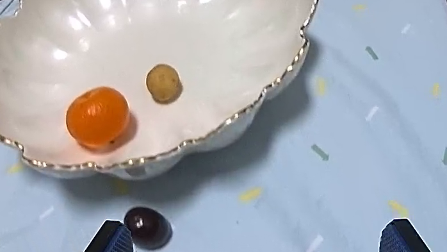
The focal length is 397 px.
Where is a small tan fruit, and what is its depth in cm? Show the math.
Position in the image: (163, 83)
Edge pixels: (154, 65), (173, 101)
Size in the image = √((173 - 154)² + (101 - 65)²) = 41 px
Physical size ≈ 3.1 cm
Distance = focal length · physical size / size in the image = 397 · 3.1 / 41 = 30.0 cm
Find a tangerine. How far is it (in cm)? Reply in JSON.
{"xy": [98, 117], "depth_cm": 25.7}
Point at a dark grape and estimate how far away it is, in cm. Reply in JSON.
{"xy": [147, 227], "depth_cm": 23.0}
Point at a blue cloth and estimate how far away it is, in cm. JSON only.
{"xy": [379, 126], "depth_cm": 28.3}
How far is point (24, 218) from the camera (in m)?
0.253
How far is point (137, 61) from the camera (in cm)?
33.9
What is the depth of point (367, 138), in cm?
27.8
